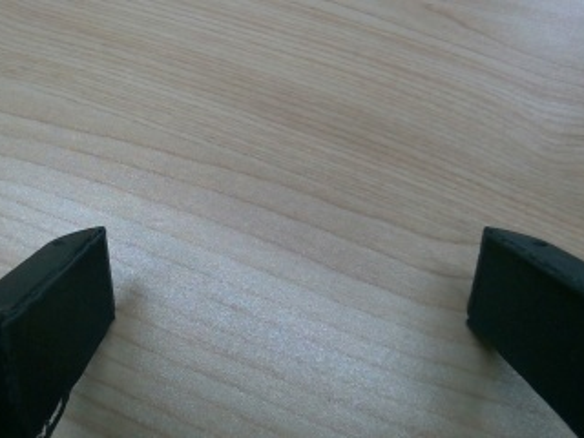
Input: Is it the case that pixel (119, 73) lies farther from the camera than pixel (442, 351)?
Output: Yes.
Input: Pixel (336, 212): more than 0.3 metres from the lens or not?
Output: No.
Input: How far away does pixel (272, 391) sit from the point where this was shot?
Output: Around 0.09 metres.
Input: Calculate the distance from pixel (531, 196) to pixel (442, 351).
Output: Around 0.06 metres.
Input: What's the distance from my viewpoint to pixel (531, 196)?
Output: Around 0.12 metres.
